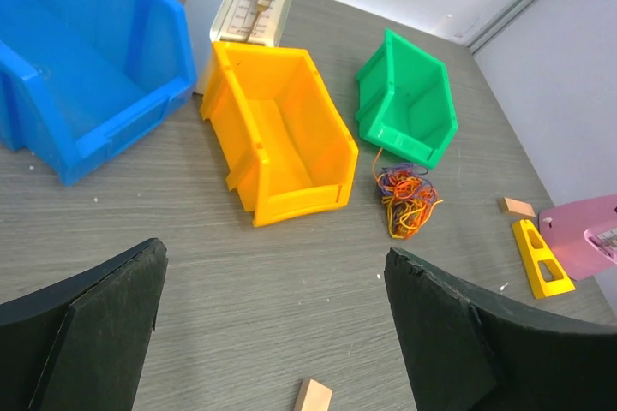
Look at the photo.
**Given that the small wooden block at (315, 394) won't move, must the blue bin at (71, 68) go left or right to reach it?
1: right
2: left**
1: right

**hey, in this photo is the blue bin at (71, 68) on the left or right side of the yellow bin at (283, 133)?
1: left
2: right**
1: left

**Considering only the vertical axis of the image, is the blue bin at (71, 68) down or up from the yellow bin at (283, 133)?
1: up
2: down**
1: up

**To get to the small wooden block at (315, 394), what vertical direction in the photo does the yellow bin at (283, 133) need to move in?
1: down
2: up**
1: down

